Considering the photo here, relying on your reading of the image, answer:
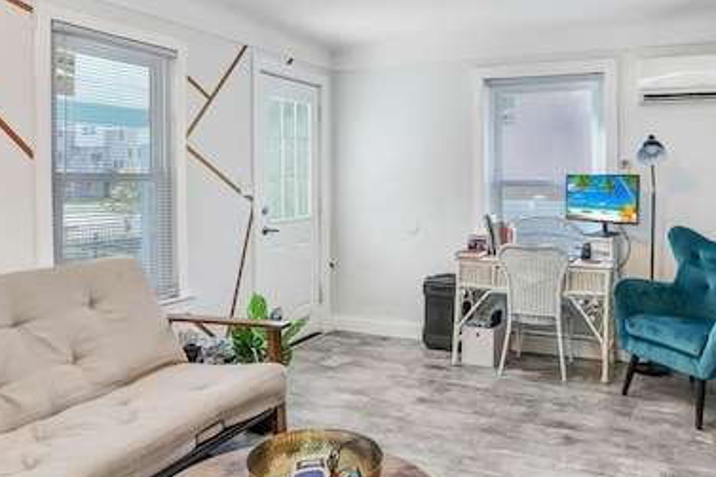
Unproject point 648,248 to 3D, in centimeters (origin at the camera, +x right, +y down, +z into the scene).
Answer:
(199, 6, 397)

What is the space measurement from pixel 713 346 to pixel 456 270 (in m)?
1.77

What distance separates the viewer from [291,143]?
458 centimetres

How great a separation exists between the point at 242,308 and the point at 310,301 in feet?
2.92

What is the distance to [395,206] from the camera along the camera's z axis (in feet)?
15.9

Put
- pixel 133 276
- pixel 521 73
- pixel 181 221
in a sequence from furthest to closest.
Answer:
pixel 521 73 > pixel 181 221 > pixel 133 276

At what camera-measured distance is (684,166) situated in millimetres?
3819

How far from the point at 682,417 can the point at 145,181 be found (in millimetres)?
3166

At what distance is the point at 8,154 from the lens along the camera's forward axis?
8.67 ft

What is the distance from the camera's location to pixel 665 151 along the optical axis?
381 cm

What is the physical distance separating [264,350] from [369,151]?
2.13 m

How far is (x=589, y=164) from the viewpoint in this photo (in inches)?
164

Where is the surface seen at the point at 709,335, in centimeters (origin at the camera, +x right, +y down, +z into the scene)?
(180, 49, 300)

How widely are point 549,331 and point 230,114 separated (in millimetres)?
2688

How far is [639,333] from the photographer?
3.37 metres

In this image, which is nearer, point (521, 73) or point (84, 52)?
point (84, 52)

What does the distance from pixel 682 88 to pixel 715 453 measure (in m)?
2.20

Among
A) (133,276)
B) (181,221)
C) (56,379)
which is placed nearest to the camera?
(56,379)

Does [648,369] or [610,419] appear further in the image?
[648,369]

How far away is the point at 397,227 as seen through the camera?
16.0 feet

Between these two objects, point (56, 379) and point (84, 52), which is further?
point (84, 52)

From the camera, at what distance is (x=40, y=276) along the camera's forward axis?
2.59m

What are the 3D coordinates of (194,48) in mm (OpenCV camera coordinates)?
(-969, -1143, 3552)
